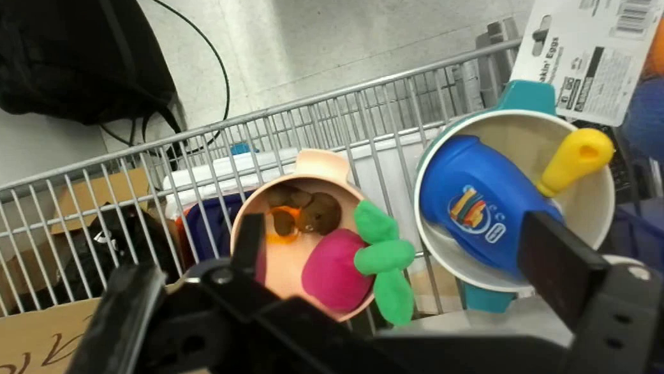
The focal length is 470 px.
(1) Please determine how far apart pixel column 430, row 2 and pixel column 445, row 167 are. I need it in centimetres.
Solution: 80.7 cm
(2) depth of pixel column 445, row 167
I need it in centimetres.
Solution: 32.1 cm
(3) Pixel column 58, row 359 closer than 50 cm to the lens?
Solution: Yep
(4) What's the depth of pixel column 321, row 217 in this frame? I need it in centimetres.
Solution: 35.9 cm
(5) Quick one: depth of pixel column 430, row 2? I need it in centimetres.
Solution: 101.6 cm
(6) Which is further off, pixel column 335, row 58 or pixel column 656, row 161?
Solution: Pixel column 335, row 58
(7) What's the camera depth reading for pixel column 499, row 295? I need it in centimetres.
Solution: 32.8 cm
